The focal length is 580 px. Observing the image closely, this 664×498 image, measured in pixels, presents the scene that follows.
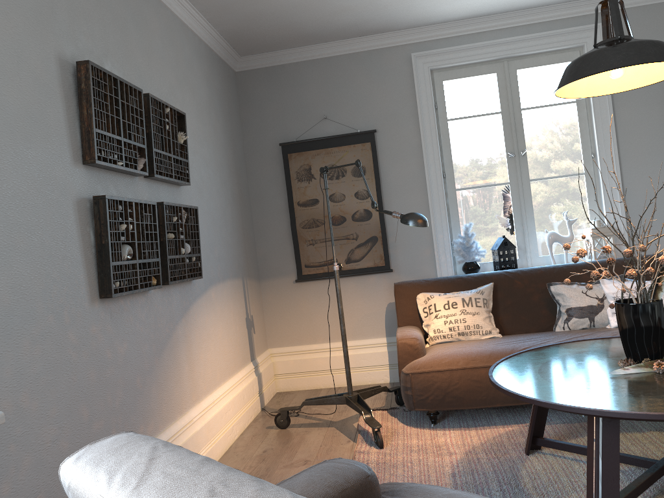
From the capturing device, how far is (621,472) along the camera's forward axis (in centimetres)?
248

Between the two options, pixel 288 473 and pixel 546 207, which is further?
pixel 546 207

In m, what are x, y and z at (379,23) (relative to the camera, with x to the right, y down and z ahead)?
(0.35, -1.65, 4.28)

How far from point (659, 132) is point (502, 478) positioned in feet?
10.2

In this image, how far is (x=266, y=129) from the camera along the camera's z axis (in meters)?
4.71

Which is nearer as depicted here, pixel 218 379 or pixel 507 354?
pixel 507 354

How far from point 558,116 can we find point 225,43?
260 cm

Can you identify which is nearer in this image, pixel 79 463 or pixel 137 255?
pixel 79 463

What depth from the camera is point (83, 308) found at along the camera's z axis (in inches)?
86.2

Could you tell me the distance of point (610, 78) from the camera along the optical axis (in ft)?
8.42

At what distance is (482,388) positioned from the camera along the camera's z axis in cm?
319

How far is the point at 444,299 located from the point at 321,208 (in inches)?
53.1

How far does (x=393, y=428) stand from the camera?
3.34 metres

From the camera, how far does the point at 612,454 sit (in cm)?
200

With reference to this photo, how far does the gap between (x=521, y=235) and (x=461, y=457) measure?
7.11ft

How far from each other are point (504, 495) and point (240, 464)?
146 centimetres

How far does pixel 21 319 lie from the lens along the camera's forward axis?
6.05 ft

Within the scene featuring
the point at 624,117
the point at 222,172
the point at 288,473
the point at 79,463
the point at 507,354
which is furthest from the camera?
the point at 624,117

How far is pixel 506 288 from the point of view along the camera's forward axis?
387 cm

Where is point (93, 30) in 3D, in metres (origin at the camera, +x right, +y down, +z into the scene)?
(-1.04, -0.94, 2.52)

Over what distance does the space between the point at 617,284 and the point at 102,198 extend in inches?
117

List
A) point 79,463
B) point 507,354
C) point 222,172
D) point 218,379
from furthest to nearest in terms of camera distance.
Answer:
point 222,172 → point 218,379 → point 507,354 → point 79,463

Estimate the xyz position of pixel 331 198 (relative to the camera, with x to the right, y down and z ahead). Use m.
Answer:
(0.00, -0.38, 4.61)
